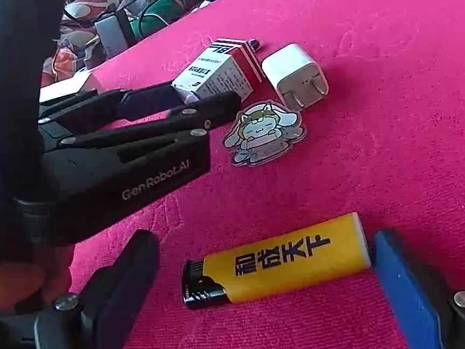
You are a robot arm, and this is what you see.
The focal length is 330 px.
1. If the arm was aimed at the cartoon charm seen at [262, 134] but stopped at the yellow lighter, on which side of its target did it miss, left or right? Answer in JSON.
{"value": "right"}
2. In standard pixel coordinates, does the yellow lighter have a smaller x-coordinate than the cartoon charm? Answer in JSON.
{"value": "no"}
3. Under the convention that brightness falls off with distance from the lens in a depth image, which object shows up more brightly, the yellow lighter or the cartoon charm? Answer in JSON.
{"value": "the yellow lighter"}
4. If this photo were flipped upside down, would the cartoon charm appear below the yellow lighter? Answer in JSON.
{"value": "yes"}
5. If the two were slid sideways, each keeping its distance from the camera, until they overlapped in the picture, which of the cartoon charm or the yellow lighter would be on top? Answer in JSON.
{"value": "the yellow lighter"}
